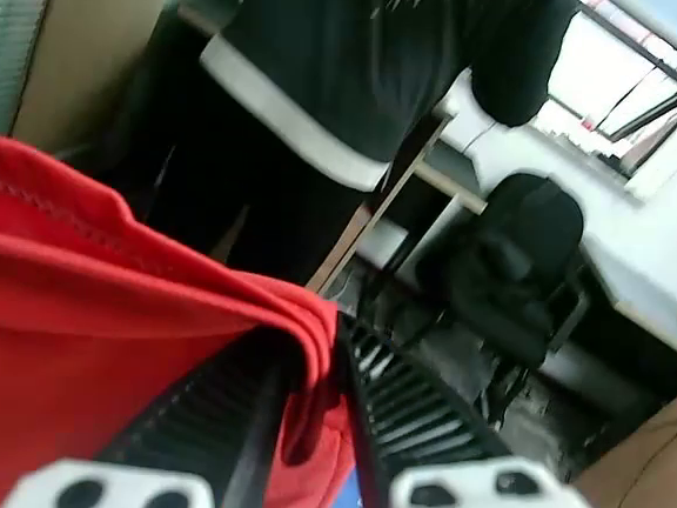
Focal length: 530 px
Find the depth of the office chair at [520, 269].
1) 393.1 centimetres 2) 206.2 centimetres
2)
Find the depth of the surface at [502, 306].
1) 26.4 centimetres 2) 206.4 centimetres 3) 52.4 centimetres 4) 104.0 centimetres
2)
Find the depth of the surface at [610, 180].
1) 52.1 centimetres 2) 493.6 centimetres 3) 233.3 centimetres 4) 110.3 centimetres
3)
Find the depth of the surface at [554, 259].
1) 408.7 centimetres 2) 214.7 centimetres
2)
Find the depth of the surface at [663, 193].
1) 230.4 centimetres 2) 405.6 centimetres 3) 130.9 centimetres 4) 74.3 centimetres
1)
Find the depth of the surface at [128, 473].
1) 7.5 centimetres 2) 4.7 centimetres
1)
